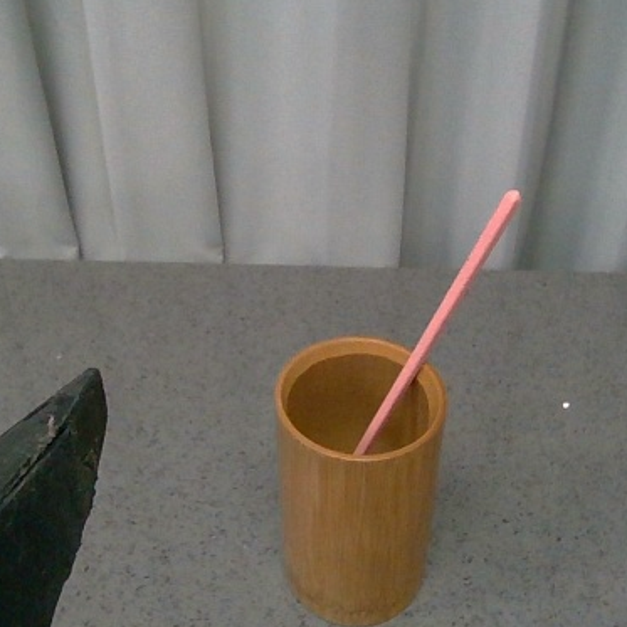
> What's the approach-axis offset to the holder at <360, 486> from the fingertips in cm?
About 12.2 centimeters along the axis.
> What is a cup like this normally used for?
It is normally used for holding drinks or small items such as pens and utensils.
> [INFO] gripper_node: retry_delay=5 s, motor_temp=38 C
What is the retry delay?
The retry delay is 5 s.
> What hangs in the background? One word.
Curtain
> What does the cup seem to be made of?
Bamboo or wood
